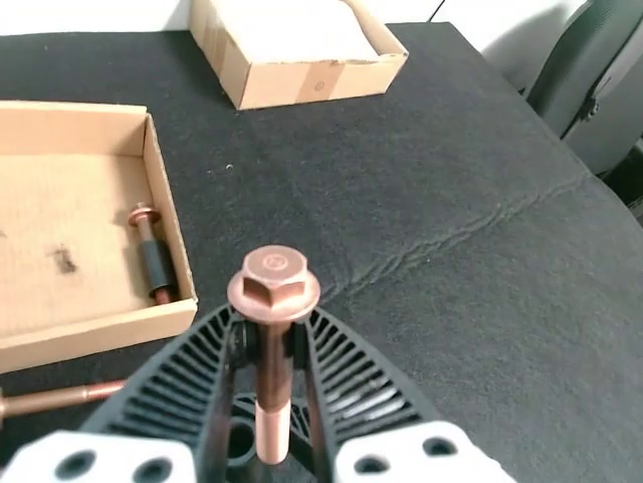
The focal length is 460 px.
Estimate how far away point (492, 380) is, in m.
0.333
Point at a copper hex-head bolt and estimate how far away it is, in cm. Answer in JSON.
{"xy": [275, 291], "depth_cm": 10.6}
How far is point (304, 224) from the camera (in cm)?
35.3
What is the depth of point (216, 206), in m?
0.332
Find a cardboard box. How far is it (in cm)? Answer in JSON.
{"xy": [78, 163], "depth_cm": 30.0}
